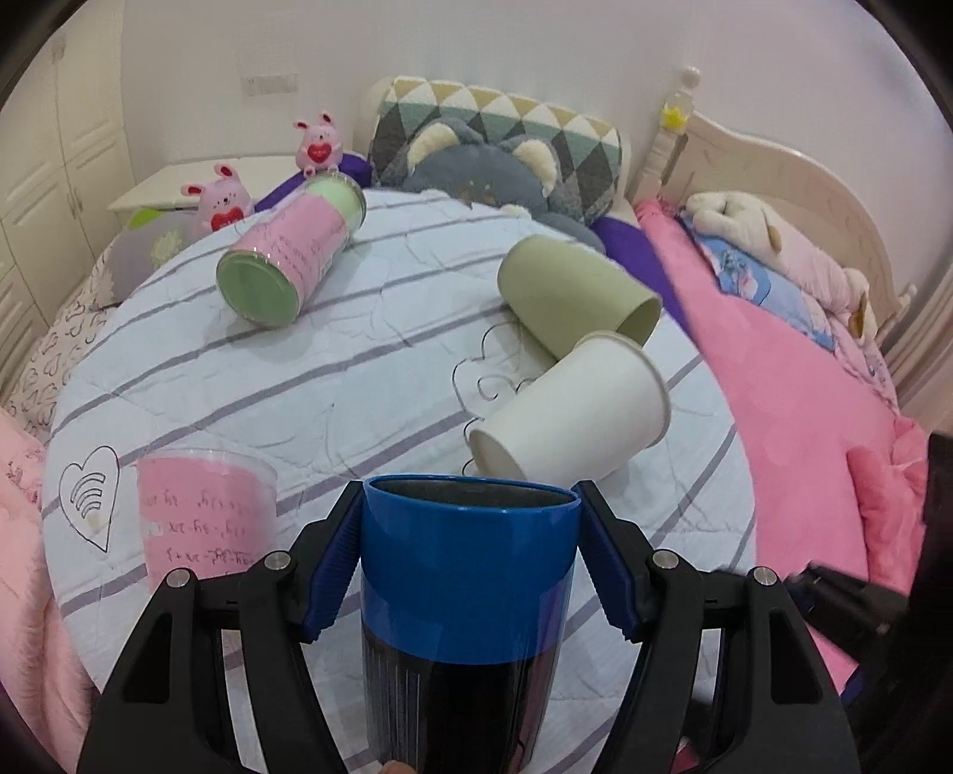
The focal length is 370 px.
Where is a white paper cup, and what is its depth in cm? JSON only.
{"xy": [600, 406], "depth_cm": 15.8}
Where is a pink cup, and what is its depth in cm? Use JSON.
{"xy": [206, 506], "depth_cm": 10.1}
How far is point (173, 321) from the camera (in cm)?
21.1
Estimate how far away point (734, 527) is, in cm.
19.4
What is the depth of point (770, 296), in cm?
75.3
